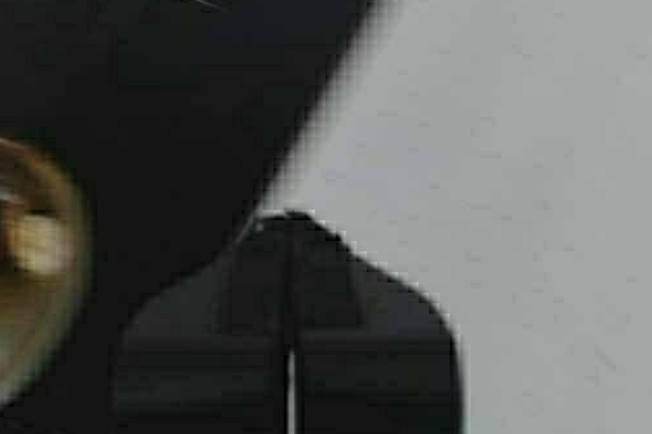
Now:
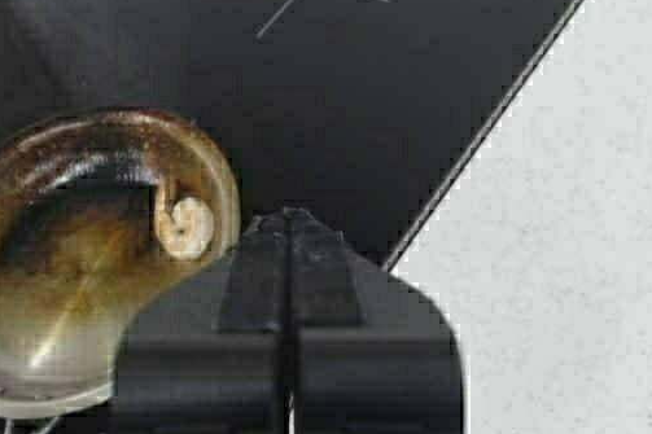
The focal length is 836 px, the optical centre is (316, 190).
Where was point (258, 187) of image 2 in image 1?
[101, 197]
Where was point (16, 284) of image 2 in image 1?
out of view
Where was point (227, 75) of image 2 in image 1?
[68, 83]
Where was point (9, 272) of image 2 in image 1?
out of view
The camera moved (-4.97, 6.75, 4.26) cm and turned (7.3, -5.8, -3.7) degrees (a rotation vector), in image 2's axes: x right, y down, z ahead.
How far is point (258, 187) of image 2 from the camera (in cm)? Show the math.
Same point in image 1: (101, 197)
Lens distortion: small
Corrected for the turn = (101, 197) rotated by (-7.3, 5.8, 3.7) degrees = (184, 292)
Disparity in y = 292 − 187 = 105 px
Pixels from centre = 292 − 190 = 102 px
Depth = (focal length × move down − pixels from centre × move ahead) ÷ disparity = (836 × 6.75 − 102 × 4.26) ÷ 105 = (5643 − 434.52) ÷ 105 = 5208.48 ÷ 105 = 49.6 cm
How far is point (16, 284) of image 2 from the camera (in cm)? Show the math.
Same point in image 1: out of view, so can't triangulate
Depth by eye ≈ 48.0 cm
